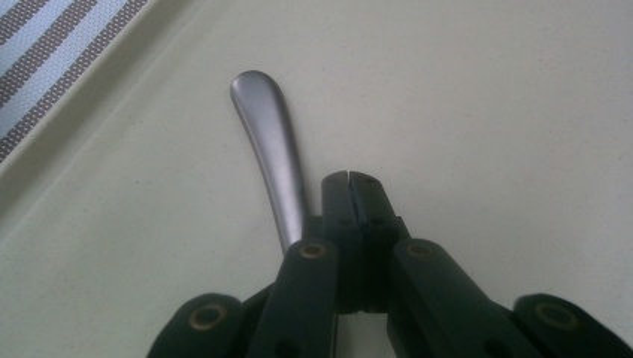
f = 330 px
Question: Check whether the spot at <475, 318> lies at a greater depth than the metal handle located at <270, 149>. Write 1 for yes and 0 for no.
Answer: 0

